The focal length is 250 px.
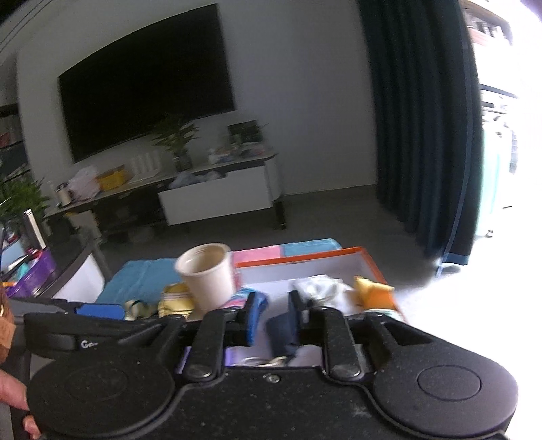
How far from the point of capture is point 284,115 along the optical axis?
4.675 ft

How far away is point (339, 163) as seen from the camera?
5.195 ft

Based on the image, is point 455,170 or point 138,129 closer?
point 455,170

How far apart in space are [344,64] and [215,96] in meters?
0.816

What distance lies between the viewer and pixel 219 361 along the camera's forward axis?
6.1 centimetres

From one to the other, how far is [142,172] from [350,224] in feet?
4.522

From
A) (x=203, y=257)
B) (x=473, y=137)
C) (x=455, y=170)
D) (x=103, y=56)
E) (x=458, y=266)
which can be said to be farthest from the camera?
(x=103, y=56)

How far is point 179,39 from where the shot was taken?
1097 mm

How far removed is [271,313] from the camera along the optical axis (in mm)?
369

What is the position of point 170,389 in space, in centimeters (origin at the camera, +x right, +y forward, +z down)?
(-2.3, 4.6, 3.5)

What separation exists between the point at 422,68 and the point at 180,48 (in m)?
1.320

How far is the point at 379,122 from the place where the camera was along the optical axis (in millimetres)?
1254

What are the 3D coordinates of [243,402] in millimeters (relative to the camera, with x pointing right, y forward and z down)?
(-6, 46, 36)

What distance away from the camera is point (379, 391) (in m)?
0.046

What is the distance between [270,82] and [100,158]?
130.8 cm

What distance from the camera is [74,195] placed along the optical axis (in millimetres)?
1322

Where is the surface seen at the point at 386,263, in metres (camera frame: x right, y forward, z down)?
(0.494, 1.010, 0.118)

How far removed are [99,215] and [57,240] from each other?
79.3cm

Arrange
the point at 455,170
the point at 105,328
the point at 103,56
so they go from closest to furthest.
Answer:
the point at 105,328 → the point at 455,170 → the point at 103,56

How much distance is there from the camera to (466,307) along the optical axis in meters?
0.694

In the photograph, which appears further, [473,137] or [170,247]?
[170,247]

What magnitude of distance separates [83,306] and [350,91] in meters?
1.647
